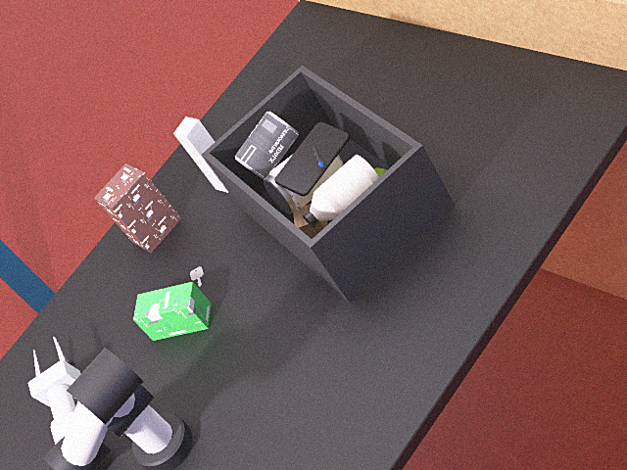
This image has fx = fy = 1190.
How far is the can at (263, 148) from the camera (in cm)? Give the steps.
True size ≈ 10.7 cm
Endpoints: (249, 168), (283, 121)
Size in the image = √((283 - 249)² + (168 - 121)²) = 58 px
Depth = focal length × true size / size in the image = 1190 × 10.7 / 58 = 219.5 cm
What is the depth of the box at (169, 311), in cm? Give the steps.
True size ≈ 14.5 cm
Endpoints: (133, 320), (210, 303)
Size in the image = √((210 - 133)² + (320 - 303)²) = 79 px
Depth = focal length × true size / size in the image = 1190 × 14.5 / 79 = 218.4 cm
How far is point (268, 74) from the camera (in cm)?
259.5
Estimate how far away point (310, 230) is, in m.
2.207
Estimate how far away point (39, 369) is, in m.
2.214
